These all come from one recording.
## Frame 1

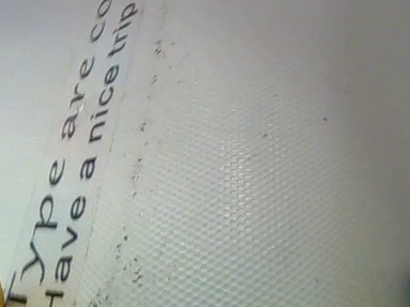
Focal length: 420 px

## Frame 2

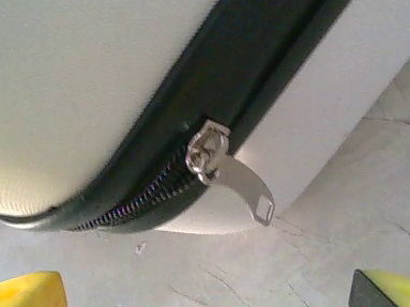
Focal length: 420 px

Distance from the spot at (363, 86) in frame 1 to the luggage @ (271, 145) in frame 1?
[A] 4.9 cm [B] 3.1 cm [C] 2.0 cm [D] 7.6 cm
[B]

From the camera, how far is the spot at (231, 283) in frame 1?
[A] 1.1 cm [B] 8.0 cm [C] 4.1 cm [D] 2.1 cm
[B]

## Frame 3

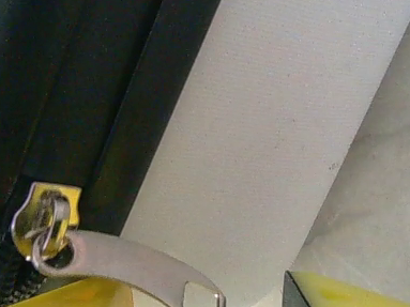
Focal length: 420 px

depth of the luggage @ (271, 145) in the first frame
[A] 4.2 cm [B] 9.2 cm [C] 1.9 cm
[B]

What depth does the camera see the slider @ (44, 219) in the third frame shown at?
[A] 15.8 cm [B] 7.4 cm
[B]

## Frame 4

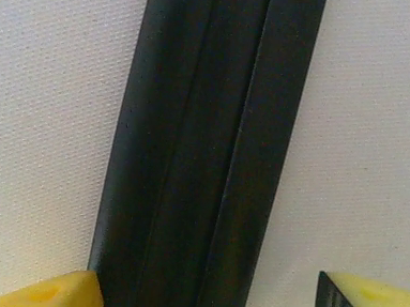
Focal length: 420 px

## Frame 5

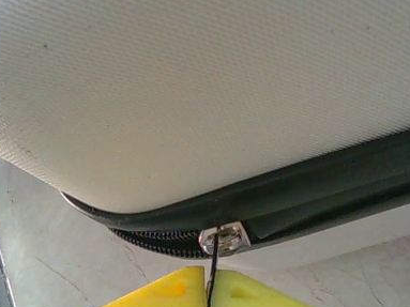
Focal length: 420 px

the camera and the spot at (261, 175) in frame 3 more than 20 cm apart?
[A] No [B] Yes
[A]

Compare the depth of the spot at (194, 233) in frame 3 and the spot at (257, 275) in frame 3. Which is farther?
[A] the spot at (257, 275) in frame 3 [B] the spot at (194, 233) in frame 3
[A]

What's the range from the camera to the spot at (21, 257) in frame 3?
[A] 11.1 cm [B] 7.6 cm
[B]

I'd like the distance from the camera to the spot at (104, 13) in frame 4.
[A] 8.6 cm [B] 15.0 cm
[A]

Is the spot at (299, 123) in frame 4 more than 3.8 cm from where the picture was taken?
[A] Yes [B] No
[A]

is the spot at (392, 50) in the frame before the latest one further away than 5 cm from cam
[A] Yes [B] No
[A]

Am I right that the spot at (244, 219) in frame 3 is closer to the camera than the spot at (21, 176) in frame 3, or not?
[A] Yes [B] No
[B]

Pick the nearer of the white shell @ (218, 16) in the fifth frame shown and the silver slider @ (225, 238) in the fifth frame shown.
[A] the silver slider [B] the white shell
[B]

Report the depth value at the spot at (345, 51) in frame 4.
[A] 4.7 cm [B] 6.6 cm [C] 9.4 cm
[C]

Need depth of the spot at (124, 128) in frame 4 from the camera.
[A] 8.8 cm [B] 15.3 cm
[A]

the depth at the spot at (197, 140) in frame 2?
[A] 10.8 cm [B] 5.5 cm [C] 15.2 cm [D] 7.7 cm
[A]

